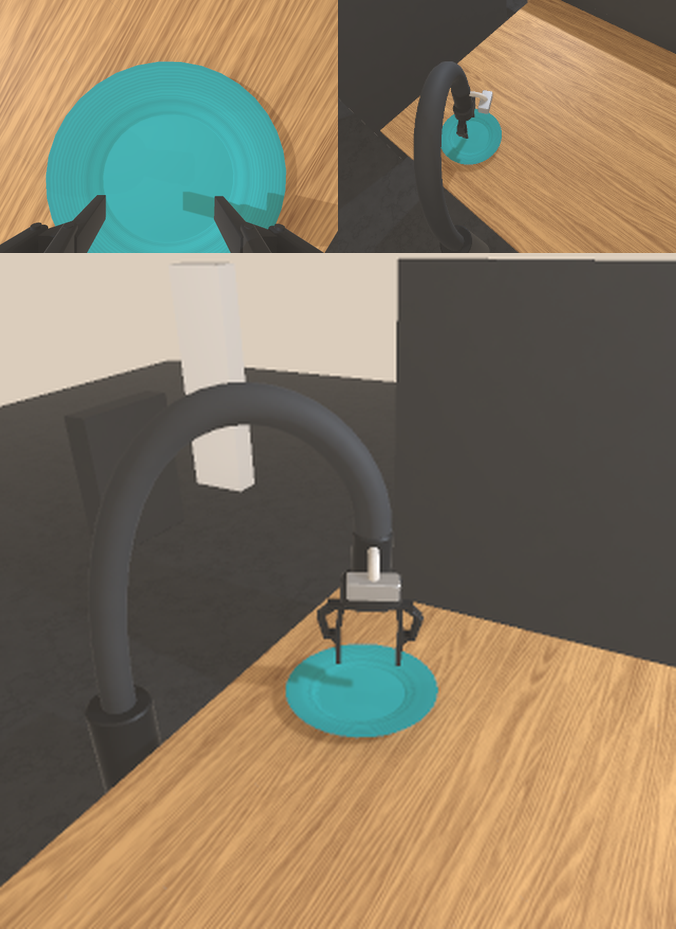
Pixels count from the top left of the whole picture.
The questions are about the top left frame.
What is the distance between the camera and the plate at 165,159? (in centimetres) Close to 19.7 centimeters.
depth from camera for the spot at 190,197
(in centimetres) The depth is 20.1 centimeters.
Give me the range from the camera to the spot at 155,178. (in centimetres) The depth is 19.8 centimeters.
Roughly how far is the plate at 165,159 from the spot at 155,178 in the actual scene? (in centimetres) 2.0 centimeters
